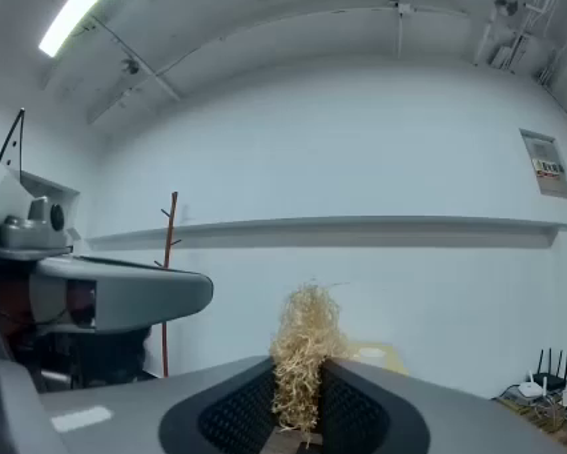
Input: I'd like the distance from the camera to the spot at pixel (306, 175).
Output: 128.6 centimeters
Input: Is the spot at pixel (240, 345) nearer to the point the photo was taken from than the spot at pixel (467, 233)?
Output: nope
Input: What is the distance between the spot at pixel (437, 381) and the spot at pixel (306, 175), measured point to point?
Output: 157.4 centimeters
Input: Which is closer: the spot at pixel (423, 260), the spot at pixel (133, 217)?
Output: the spot at pixel (423, 260)
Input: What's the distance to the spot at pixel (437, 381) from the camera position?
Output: 81.3 centimeters
